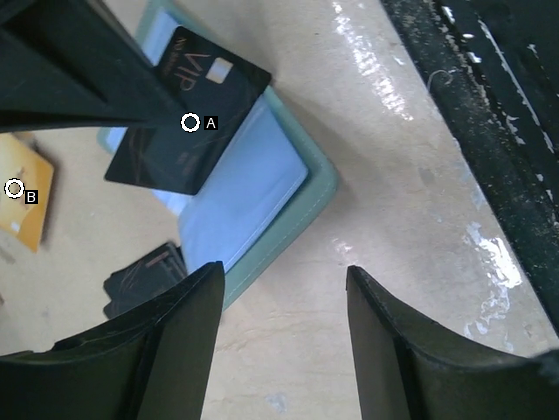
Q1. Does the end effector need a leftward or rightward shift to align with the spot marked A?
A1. Left

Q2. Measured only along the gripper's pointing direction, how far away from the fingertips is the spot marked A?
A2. ~2.9 inches

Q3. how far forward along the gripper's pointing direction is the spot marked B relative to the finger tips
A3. ~4.9 inches

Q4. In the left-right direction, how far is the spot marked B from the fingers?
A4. Left 8.5 inches

